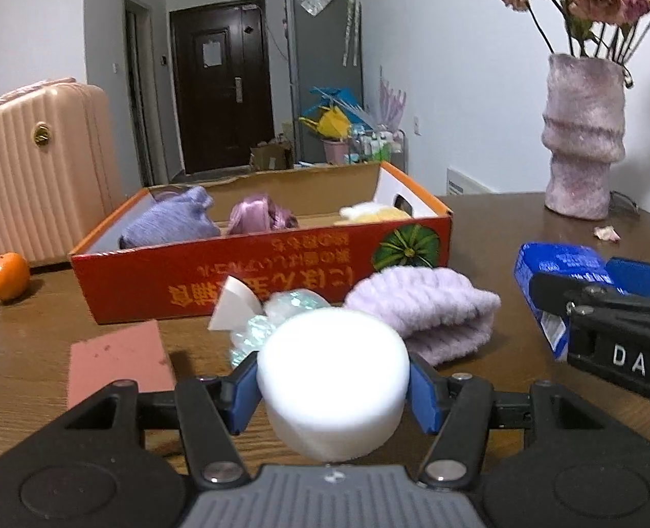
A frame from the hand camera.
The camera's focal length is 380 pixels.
camera-to-surface at (386, 417) distance: 11.8 cm
pink ribbed suitcase pixel: (21, 170)
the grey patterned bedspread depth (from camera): can't see any grey patterned bedspread
orange cardboard box pixel: (256, 278)
